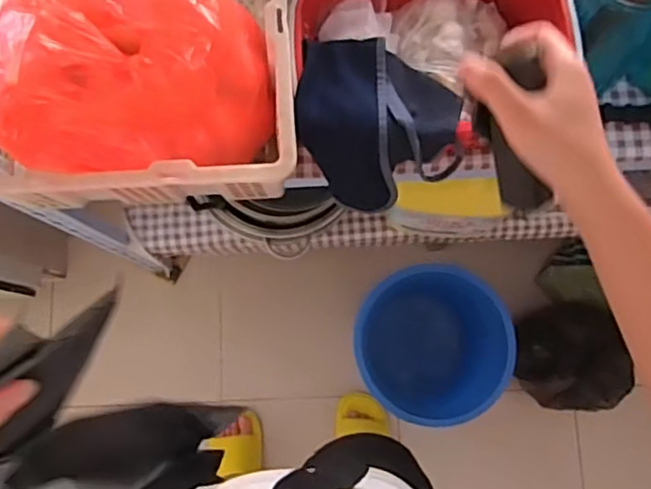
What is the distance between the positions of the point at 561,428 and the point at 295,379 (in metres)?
0.614

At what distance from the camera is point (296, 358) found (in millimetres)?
1498

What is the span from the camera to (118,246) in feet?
3.842

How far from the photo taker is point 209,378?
1.446m

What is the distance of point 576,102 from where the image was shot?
0.392 meters

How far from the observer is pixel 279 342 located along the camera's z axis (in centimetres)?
149.1

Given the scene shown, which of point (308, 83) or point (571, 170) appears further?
point (308, 83)

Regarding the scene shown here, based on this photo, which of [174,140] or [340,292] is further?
[340,292]

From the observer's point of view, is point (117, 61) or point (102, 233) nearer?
point (117, 61)

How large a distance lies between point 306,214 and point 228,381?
0.598 metres

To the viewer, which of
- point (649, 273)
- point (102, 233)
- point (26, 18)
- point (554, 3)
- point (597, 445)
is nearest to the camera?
point (649, 273)

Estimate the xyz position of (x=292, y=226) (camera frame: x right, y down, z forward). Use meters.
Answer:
(-0.055, -0.030, 1.047)

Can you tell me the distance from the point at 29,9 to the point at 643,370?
58.3 centimetres

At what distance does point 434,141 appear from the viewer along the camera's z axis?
622mm

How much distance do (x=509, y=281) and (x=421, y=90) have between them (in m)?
0.936

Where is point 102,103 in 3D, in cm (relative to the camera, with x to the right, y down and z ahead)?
(-20.7, -13.0, 58.1)

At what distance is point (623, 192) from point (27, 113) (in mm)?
479

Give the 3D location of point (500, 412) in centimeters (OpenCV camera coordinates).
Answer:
(40.2, 38.7, 143.9)

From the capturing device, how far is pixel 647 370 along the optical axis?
0.403m

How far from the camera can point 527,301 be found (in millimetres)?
1464

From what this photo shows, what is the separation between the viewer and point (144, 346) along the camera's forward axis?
1.438m

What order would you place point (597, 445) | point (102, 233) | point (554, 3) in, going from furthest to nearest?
point (597, 445) → point (102, 233) → point (554, 3)

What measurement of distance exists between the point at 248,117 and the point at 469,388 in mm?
786
